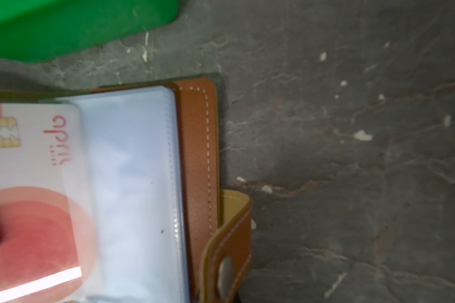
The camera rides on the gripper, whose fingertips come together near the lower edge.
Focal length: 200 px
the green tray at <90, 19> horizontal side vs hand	Left.
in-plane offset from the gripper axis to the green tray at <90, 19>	Left 1.6 inches, up 4.0 inches.
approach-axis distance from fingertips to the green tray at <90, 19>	0.9 inches.
